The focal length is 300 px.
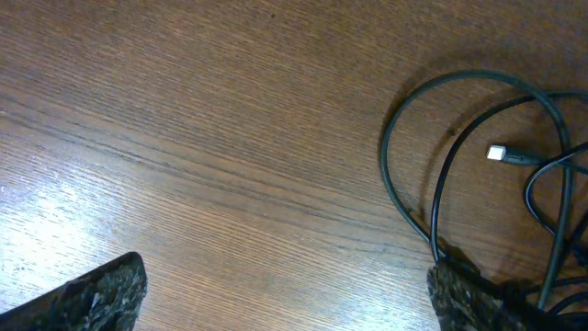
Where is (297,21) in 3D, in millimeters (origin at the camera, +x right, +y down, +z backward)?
(1, -76, -156)

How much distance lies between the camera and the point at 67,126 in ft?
0.567

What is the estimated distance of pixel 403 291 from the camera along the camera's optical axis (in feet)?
0.637

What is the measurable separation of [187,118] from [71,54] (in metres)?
0.072

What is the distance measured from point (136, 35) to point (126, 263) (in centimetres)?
13.0

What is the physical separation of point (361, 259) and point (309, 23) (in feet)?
0.469

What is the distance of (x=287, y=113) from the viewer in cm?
16.8

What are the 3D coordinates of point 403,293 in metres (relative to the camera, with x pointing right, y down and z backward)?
(0.072, 0.084, -0.195)

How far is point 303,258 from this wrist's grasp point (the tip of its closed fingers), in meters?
0.098

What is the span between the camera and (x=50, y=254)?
193 mm

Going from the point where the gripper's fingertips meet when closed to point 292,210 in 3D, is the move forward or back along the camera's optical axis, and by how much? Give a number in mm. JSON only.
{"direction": "forward", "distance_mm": 87}

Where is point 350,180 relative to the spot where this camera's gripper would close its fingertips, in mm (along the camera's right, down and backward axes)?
(34, -25, -82)

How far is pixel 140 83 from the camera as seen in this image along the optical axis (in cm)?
16.6

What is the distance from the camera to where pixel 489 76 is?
0.160 metres

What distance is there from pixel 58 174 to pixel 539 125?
284 millimetres

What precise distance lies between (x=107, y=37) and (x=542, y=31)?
232mm

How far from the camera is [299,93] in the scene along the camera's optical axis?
0.165 m

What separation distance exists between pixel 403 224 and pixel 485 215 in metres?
0.050

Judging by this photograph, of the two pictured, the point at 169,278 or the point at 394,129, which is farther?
the point at 169,278

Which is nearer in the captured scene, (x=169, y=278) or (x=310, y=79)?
(x=310, y=79)

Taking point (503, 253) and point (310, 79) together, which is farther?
point (503, 253)

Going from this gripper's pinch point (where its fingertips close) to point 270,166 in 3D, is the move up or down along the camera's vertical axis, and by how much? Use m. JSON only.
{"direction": "up", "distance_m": 0.033}

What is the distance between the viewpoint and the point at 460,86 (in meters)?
0.163

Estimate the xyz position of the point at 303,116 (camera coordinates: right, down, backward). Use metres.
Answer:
(0.005, -0.028, -0.168)

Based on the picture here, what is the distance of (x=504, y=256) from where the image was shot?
0.612 feet
